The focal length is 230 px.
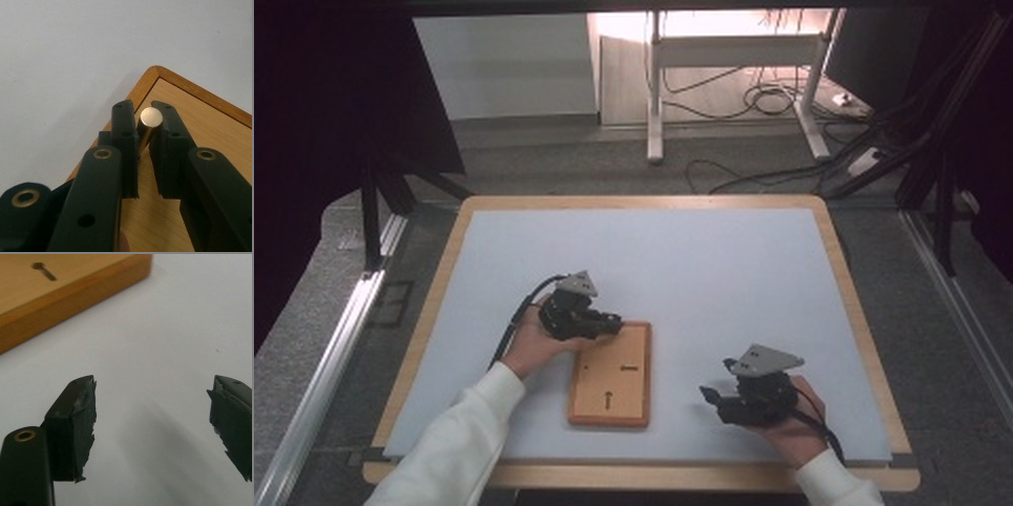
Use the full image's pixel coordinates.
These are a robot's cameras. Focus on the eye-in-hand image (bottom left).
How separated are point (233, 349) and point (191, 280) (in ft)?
0.268

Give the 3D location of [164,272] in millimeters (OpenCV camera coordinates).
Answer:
(35, -99, 208)

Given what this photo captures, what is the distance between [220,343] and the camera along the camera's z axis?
0.164 metres

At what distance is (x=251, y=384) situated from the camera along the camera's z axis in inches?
5.73

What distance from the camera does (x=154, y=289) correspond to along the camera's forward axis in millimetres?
194

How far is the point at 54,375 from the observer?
5.82 inches

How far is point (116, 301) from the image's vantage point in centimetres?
18.5

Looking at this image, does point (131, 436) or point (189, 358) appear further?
point (189, 358)

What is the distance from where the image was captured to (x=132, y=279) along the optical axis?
0.189 m

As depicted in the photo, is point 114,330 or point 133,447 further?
point 114,330

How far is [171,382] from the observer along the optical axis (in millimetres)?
146

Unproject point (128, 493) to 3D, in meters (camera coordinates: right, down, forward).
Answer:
(0.001, 0.056, 0.112)

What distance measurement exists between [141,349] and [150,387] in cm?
3.1

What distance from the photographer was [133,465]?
0.119m

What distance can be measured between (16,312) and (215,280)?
168 mm

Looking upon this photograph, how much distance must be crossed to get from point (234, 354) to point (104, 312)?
102 mm

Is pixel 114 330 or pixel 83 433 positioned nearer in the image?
pixel 83 433

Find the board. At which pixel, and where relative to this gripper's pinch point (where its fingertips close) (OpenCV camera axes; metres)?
[42, 297], offset (-0.069, -0.062, 0.044)
